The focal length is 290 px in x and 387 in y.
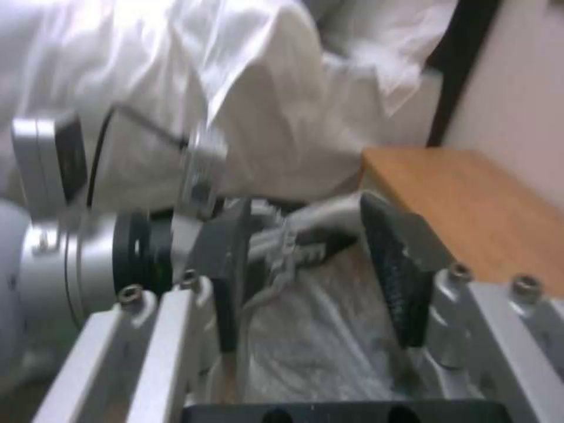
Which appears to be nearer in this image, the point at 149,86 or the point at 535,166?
the point at 149,86

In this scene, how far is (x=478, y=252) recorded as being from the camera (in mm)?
394

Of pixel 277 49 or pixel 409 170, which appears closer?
pixel 277 49

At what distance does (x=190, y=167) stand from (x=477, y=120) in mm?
682

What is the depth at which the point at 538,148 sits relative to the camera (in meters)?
0.550

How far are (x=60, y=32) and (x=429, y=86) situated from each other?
0.674 meters

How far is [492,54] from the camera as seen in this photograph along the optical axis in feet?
2.024

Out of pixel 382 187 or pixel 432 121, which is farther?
pixel 432 121

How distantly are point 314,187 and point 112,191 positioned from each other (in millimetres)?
384

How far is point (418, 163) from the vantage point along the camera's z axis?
548 millimetres

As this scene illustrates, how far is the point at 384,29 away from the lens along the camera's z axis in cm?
59.9

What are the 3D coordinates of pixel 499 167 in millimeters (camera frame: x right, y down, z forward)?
(469, -72, 612)

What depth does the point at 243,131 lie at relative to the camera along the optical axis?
1.512 feet

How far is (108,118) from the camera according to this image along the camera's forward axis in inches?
15.60

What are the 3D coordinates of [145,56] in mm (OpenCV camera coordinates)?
(-194, -163, 398)

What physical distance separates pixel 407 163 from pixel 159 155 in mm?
441

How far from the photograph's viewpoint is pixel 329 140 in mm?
583

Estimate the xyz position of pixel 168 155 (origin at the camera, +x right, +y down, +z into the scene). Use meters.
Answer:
(-0.185, -0.068, 0.457)

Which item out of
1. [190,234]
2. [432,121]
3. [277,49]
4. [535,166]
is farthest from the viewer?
[432,121]

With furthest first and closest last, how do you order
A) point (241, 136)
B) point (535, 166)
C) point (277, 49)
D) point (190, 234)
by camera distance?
point (535, 166), point (241, 136), point (277, 49), point (190, 234)

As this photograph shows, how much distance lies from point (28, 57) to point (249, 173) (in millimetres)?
331

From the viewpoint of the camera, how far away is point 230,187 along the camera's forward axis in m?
0.540

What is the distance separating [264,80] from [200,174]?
0.182 m
